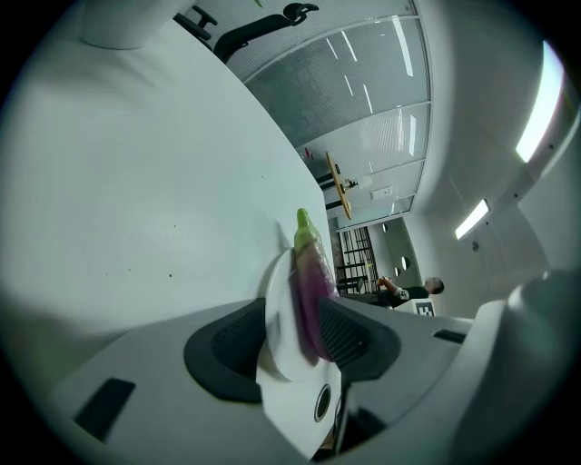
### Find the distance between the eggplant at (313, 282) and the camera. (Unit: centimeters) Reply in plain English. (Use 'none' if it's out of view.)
It's roughly 12.6 centimeters from the lens.

